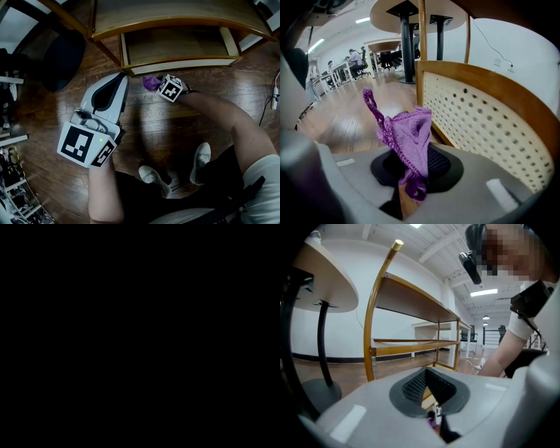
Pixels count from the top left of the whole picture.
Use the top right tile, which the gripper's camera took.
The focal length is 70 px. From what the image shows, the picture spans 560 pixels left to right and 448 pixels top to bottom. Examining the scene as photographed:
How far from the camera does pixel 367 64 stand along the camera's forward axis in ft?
5.693

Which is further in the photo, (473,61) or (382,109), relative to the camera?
(473,61)

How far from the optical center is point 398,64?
1516 millimetres

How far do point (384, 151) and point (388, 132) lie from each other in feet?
0.078

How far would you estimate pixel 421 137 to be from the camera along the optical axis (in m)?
0.093

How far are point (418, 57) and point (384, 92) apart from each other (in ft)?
6.094

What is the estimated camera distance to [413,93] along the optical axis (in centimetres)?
44.7

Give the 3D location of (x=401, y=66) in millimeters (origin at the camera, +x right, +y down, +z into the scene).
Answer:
(-478, -1185, 1548)

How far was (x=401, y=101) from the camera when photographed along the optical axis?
0.379m

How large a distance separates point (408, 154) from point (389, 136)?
35mm

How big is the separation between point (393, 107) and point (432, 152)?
307 millimetres

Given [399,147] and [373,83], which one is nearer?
[399,147]

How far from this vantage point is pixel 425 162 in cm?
8.1

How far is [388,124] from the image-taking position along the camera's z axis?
7.9cm

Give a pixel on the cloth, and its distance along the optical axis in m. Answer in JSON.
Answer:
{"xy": [409, 131], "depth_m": 0.089}

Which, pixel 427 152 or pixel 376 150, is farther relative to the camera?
pixel 427 152

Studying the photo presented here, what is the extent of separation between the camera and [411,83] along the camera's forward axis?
2.005 ft

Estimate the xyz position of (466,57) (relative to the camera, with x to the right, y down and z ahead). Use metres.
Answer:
(0.220, -0.253, 0.219)
